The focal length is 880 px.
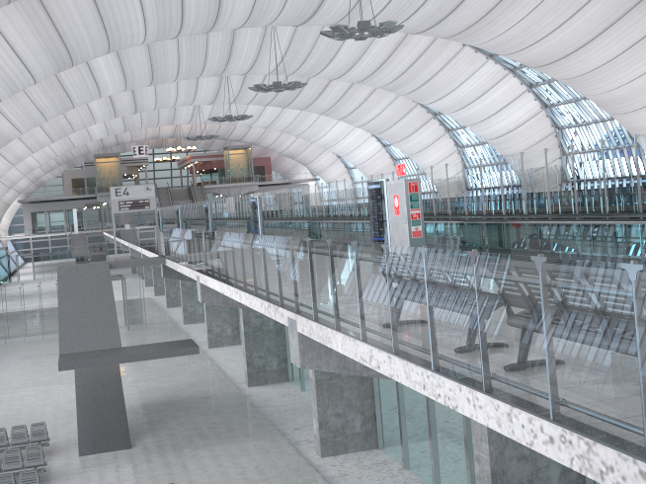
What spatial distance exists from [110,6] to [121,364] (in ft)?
55.9

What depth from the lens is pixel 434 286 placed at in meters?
7.29

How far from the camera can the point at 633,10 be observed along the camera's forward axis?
157 ft

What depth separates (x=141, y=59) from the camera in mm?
60357

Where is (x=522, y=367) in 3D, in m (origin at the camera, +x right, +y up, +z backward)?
(1.34, -0.85, -5.94)

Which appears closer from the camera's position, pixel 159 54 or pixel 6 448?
pixel 6 448

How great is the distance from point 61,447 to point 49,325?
24.8 meters

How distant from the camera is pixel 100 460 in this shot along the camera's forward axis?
2391 cm

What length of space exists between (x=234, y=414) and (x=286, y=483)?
7.52 m

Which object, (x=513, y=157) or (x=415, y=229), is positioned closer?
(x=415, y=229)

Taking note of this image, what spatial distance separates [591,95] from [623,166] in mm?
43640

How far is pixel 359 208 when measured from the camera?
2911 cm

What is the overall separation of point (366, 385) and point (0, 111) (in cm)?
4368

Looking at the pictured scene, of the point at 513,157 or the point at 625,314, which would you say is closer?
the point at 625,314

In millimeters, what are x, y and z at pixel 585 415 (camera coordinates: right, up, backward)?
(1556, -1026, -5237)

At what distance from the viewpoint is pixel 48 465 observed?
2386cm

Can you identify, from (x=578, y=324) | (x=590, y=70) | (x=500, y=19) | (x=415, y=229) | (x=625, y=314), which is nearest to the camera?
(x=625, y=314)

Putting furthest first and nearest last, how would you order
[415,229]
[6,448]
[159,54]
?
[159,54] > [6,448] > [415,229]

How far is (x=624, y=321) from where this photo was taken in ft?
15.6

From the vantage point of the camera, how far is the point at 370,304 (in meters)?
8.94

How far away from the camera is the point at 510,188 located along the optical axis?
743 inches

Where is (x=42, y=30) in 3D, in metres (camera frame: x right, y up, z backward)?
(-13.24, 10.02, -41.08)

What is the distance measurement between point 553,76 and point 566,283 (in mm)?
53723
